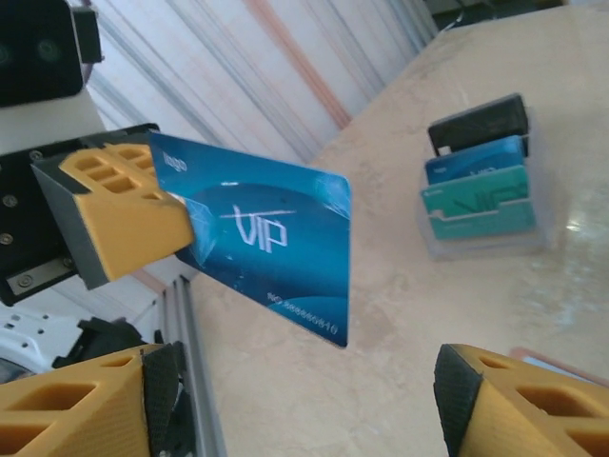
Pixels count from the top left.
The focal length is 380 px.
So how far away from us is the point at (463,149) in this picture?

376 millimeters

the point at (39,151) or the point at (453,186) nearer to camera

The point at (39,151)

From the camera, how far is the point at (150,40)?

634 millimeters

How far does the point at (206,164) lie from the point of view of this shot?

118 millimeters

